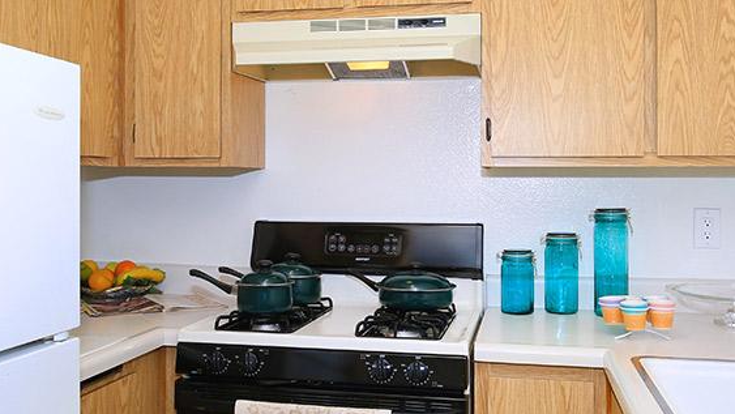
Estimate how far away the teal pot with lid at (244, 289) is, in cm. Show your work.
Edge pixels: (190, 276), (289, 280)
Real size ≈ 27.3 cm
Apparent size = √((289 - 190)² + (280 - 276)²) = 99 px
Focal length ≈ 700 px
Depth = focal length · real size / apparent size = 700 · 27.3 / 99 = 193.0 cm
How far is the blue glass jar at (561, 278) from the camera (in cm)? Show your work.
Edge pixels: (561, 231), (561, 314)
Real size ≈ 25.3 cm
Apparent size = 314 - 231 = 83 px
Depth = focal length · real size / apparent size = 700 · 25.3 / 83 = 213.4 cm
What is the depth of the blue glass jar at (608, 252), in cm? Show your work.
Edge pixels: (595, 209), (597, 308)
Real size ≈ 30.2 cm
Apparent size = √((597 - 595)² + (308 - 209)²) = 99 px
Depth = focal length · real size / apparent size = 700 · 30.2 / 99 = 213.5 cm
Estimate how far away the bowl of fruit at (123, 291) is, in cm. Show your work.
Edge pixels: (80, 279), (165, 279)
Real size ≈ 27.5 cm
Apparent size = 165 - 80 = 85 px
Depth = focal length · real size / apparent size = 700 · 27.5 / 85 = 226.5 cm
